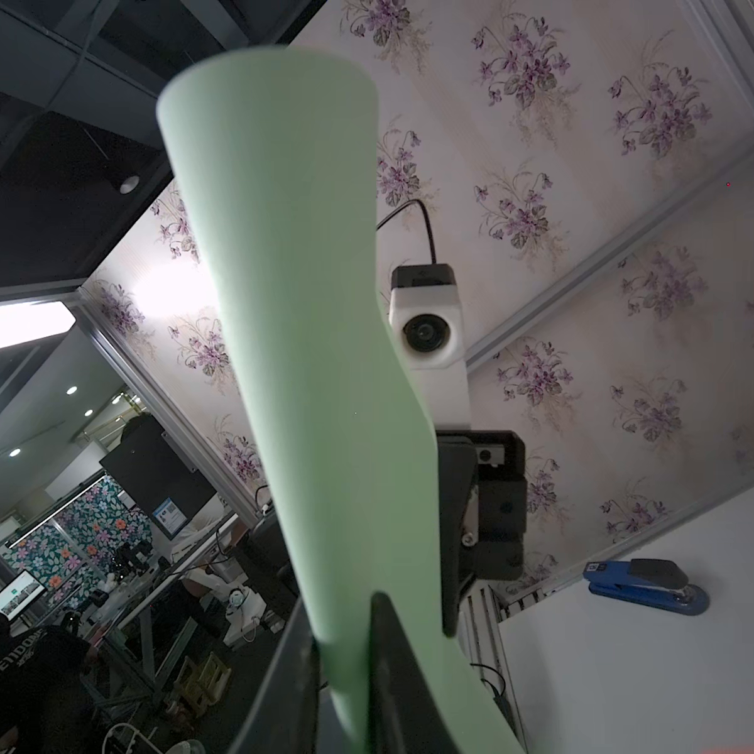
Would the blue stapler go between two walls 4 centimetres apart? No.
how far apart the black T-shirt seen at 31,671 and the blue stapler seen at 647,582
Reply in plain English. Straight-line distance, the black T-shirt seen at 31,671 to the blue stapler seen at 647,582: 291 centimetres.
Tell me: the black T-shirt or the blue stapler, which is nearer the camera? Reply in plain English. Looking at the black T-shirt and the blue stapler, what sits nearer the lens is the blue stapler.
